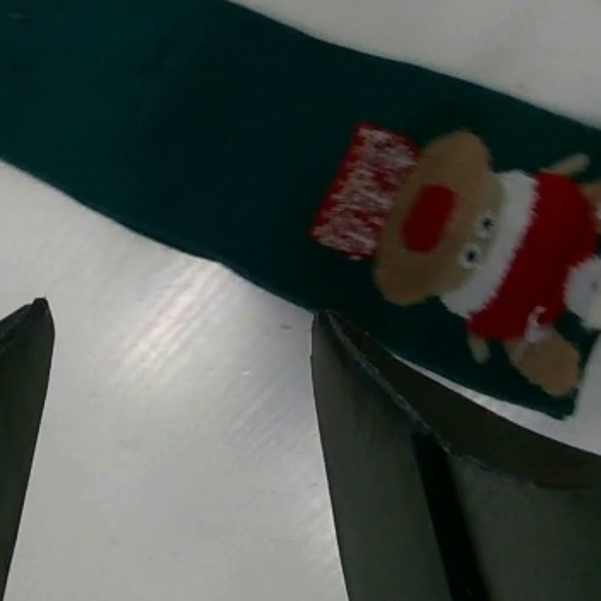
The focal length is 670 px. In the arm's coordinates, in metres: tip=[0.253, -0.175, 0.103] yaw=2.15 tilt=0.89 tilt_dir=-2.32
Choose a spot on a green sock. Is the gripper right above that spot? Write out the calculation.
Green sock: at (398, 196)
Where the gripper would land: (258, 289)
Error right in the image ≈ 0.045 m
Error up in the image ≈ 0.030 m
Image right, in the arm's axes = (cos(yaw), sin(yaw)) = (cos(2.15), sin(2.15)) = (-0.547, 0.837)
Image up, in the arm's axes = (-sin(yaw), cos(yaw)) = (-0.837, -0.547)
Move = error right × image right + error up × image up = 0.045 × (-0.547, 0.837) + 0.030 × (-0.837, -0.547) = (-0.050, 0.021) m
Target = tip + move = (0.253, -0.175) + (-0.050, 0.021) = (0.203, -0.154) m
Length of the move = √((-0.050)² + 0.021²) = 0.054 m
Lined up (within 0.02 m)? 0.054 ≥ 0.02, so no
